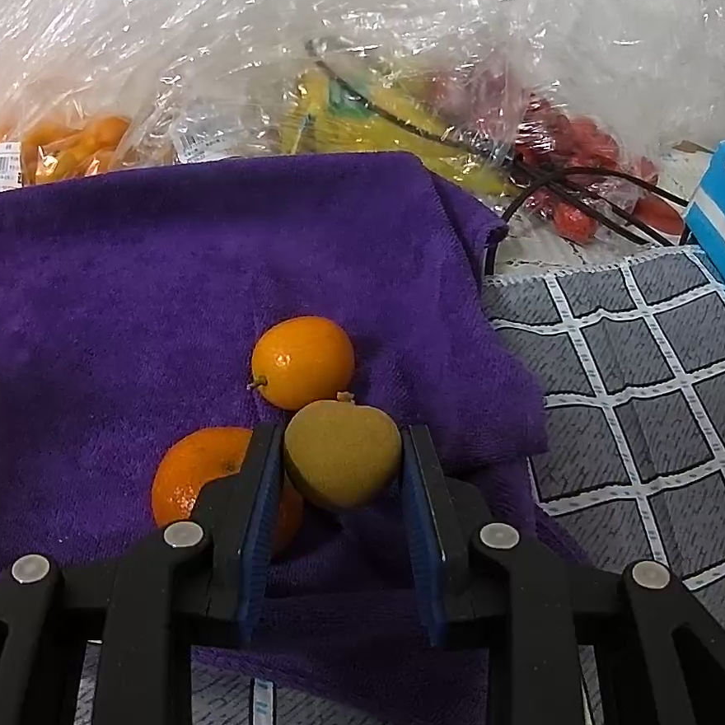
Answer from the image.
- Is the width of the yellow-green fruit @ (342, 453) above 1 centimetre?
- yep
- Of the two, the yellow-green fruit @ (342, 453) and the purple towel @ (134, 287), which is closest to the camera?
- the yellow-green fruit
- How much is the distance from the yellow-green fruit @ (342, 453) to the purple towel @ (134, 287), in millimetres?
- roughly 158 millimetres
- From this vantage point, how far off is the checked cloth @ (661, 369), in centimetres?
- roughly 17.9 centimetres
